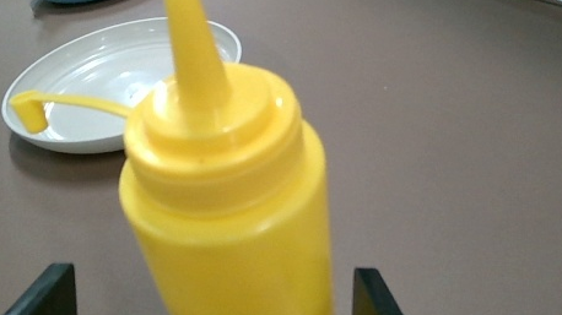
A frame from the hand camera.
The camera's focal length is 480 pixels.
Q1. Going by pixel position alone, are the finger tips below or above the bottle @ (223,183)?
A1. Below

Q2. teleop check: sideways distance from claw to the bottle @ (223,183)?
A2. Right 0.005 meters

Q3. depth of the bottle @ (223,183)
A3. About 0.090 meters

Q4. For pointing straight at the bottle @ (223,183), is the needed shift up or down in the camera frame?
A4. Up

